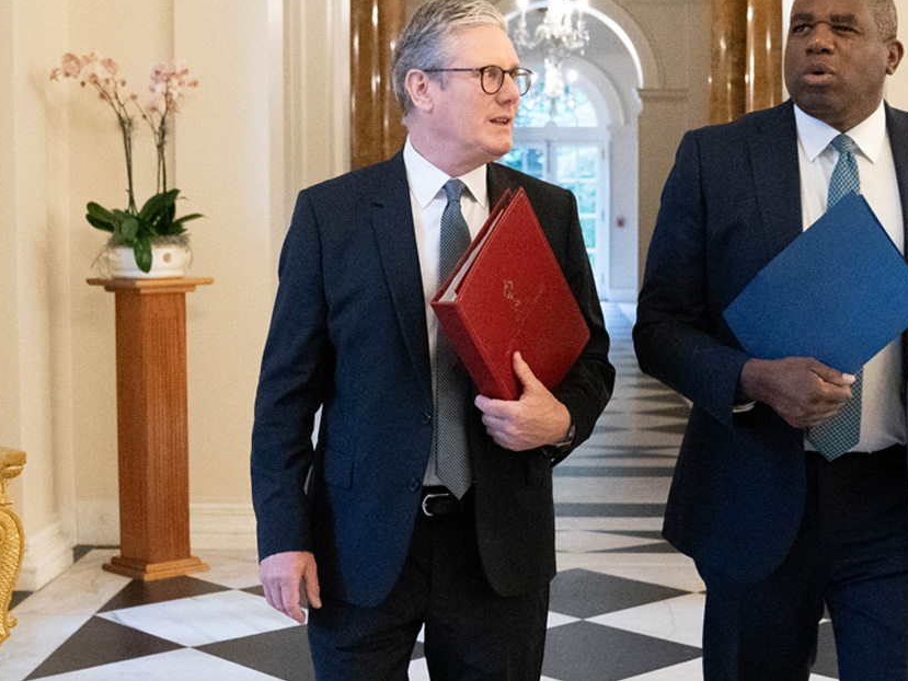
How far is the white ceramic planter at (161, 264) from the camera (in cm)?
500.4
